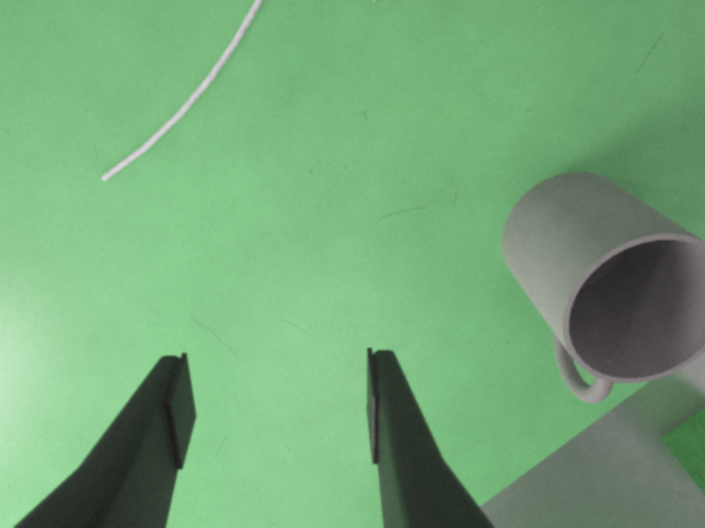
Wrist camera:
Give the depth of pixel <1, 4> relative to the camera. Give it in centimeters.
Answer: 31.2 centimeters.
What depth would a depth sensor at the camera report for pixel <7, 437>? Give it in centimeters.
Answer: 42.7 centimeters.
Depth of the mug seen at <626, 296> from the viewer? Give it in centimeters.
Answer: 37.5 centimeters.
